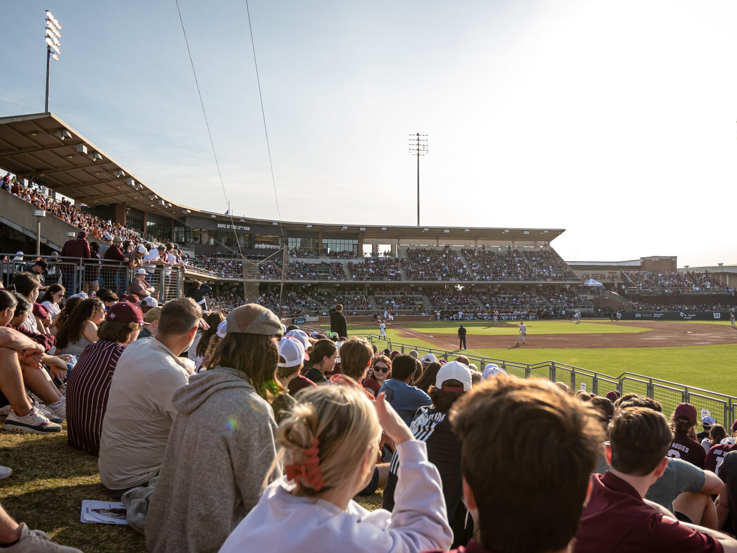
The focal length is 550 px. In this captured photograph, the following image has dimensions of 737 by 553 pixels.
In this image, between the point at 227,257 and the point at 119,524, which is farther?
the point at 227,257

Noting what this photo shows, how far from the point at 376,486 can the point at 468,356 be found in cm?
1934

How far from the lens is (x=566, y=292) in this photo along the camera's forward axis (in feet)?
232

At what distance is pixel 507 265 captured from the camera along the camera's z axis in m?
71.0

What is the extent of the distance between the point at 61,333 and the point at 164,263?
40.1ft

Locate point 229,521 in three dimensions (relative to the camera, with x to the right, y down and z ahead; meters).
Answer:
(-0.72, 1.28, 2.99)

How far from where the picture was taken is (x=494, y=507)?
56.0 inches

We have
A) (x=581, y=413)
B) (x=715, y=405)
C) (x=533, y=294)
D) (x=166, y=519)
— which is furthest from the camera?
(x=533, y=294)

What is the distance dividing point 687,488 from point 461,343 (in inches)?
1103

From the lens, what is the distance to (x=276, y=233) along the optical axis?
67.1 m

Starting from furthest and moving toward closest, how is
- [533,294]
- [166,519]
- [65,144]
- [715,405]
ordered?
[533,294]
[65,144]
[715,405]
[166,519]

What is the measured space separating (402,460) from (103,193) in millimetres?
38283

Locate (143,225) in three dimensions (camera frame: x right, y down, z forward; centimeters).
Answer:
(-1890, -431, 4876)

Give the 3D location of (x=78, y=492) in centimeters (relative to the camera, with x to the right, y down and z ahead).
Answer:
(-224, 168, 457)

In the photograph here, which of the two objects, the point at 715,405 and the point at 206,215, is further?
the point at 206,215

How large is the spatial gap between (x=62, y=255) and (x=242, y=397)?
1636cm

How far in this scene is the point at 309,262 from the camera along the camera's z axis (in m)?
66.8

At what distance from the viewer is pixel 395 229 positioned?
232 ft

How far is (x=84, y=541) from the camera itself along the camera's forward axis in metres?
3.78

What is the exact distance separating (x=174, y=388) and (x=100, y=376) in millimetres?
1326

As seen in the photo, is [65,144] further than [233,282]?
No

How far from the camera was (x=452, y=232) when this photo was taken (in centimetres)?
7213

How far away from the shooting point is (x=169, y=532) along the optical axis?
125 inches
